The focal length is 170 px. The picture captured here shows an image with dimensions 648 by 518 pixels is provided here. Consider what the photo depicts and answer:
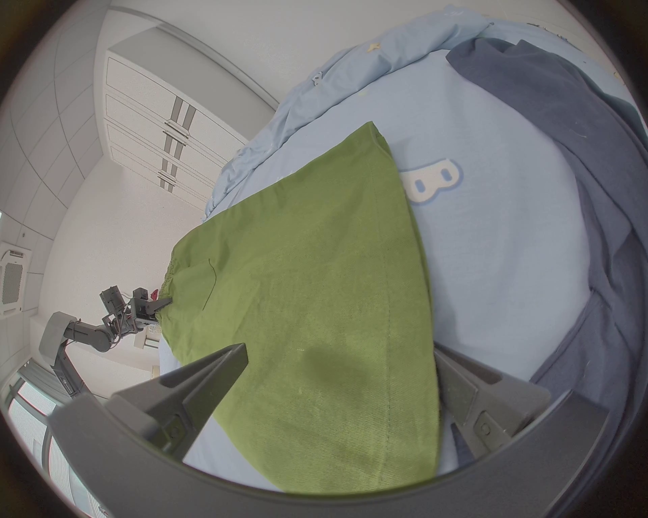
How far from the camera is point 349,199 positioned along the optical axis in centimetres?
13.5

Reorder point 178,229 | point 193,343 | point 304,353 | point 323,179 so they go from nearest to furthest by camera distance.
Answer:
1. point 304,353
2. point 323,179
3. point 193,343
4. point 178,229

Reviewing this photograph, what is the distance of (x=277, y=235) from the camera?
180 millimetres

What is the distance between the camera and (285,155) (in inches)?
13.72

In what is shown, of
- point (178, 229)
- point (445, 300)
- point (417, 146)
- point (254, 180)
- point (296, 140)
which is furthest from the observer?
point (178, 229)

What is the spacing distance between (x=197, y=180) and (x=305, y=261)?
6.623 feet

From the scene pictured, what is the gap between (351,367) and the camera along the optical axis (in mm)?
80

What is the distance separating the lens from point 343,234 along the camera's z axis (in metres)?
0.12

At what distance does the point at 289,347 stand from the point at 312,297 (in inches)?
1.42

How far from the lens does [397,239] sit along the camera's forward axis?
98 mm

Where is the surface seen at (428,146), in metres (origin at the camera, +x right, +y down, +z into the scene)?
(0.085, -0.091, 0.113)

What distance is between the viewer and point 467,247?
7.4 cm

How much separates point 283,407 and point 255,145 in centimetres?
66.6

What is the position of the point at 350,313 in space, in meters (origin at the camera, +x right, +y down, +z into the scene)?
(0.015, 0.030, 0.096)

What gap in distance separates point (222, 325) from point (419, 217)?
0.20 m

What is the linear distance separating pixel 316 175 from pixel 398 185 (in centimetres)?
8.6

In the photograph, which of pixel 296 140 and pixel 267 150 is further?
pixel 267 150

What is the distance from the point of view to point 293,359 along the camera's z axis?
0.325ft

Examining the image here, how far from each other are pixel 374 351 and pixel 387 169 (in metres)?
0.12

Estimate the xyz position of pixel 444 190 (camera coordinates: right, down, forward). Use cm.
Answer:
(7.7, -4.4, 9.3)

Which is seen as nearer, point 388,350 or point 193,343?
point 388,350

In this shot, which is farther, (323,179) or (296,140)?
(296,140)

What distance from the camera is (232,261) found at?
239 mm
